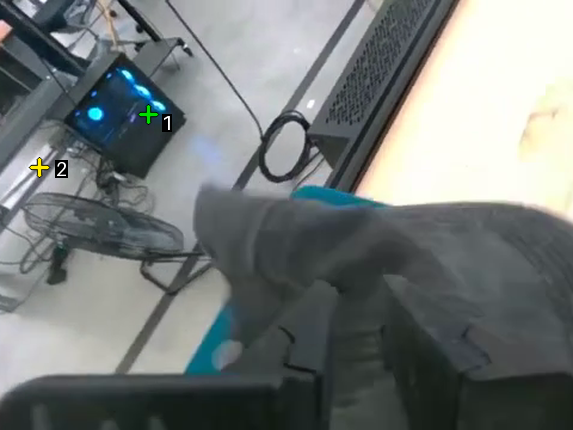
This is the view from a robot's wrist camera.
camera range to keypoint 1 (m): 2.21
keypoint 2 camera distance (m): 2.29
